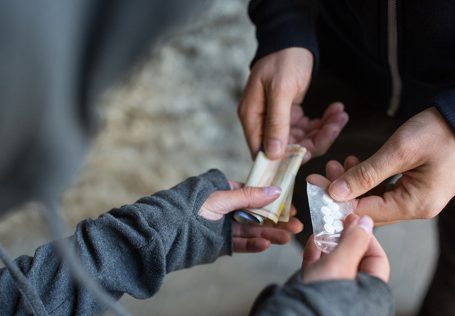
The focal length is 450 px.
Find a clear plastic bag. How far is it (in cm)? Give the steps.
Position in the image: (326, 217)
Endpoints: (320, 187), (332, 249)
Span in the image = sqrt((332 - 320)^2 + (249 - 187)^2) = 63 px
True span ≈ 5.1 cm
Distance from the camera = focal length * true span / span in the image = 450 * 5.1 / 63 = 36.4 cm
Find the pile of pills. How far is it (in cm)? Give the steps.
Position in the image: (331, 216)
Endpoints: (326, 194), (334, 231)
Span in the image = sqrt((334 - 326)^2 + (231 - 194)^2) = 38 px
True span ≈ 3.0 cm
Distance from the camera = focal length * true span / span in the image = 450 * 3.0 / 38 = 35.5 cm
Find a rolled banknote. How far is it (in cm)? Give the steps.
Position in the image: (273, 178)
Endpoints: (256, 222), (293, 144)
Span in the image = sqrt((293 - 256)^2 + (222 - 144)^2) = 86 px
True span ≈ 8.0 cm
Distance from the camera = focal length * true span / span in the image = 450 * 8.0 / 86 = 41.9 cm
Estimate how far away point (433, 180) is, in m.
0.34
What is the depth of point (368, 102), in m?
0.47
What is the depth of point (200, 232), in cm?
37.8
